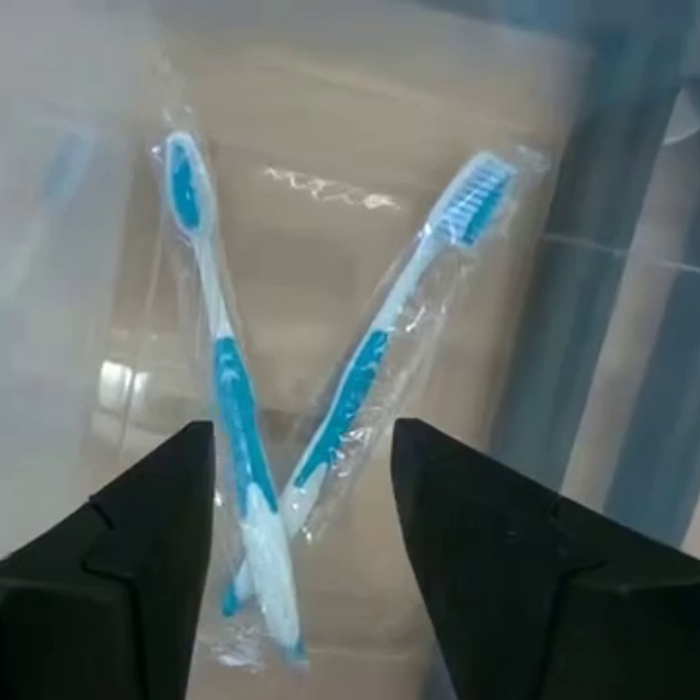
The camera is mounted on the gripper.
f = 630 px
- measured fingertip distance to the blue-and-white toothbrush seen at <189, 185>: 11.5 cm
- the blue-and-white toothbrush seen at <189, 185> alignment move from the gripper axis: left by 3.2 cm and up by 3.3 cm
